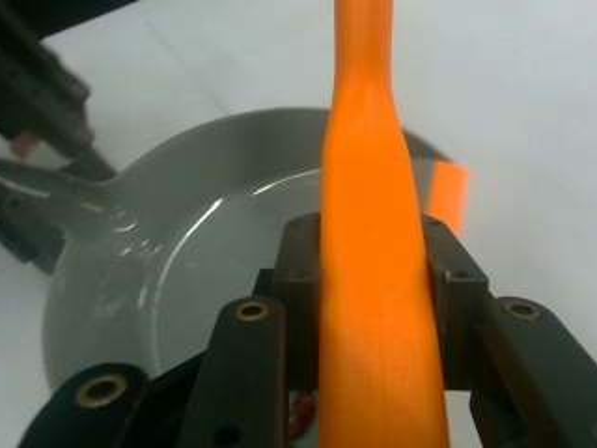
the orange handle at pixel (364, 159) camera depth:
10cm
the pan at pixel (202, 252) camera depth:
21cm
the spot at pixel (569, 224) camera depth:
17cm
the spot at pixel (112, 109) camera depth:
29cm
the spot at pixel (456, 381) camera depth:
8cm
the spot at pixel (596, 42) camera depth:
24cm
